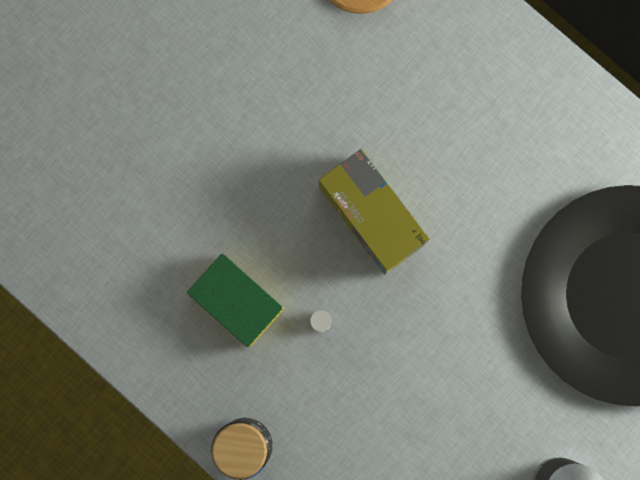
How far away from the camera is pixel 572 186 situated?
151.9 centimetres

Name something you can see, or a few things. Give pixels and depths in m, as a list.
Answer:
- box [372,211]: 1.447 m
- sponge [235,300]: 1.473 m

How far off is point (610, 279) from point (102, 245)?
0.613 meters

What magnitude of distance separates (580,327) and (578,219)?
129mm

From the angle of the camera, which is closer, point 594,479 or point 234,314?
point 594,479

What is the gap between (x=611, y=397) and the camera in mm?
1477

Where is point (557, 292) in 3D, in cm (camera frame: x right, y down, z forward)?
(28.4, 6.3, 149.9)

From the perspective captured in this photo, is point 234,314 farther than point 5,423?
No

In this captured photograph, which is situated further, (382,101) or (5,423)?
(5,423)

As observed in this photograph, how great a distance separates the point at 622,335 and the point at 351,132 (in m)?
0.407

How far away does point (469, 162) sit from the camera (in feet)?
4.995

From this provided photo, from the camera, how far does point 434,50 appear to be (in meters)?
1.536

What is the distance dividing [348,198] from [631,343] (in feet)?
1.256

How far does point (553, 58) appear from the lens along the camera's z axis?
5.033 ft

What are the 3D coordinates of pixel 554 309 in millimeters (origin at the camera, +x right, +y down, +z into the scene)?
(280, 83, 1495)

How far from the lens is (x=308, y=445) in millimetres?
1491

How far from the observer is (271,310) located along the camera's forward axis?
1472 mm

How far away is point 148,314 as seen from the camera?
4.947 feet
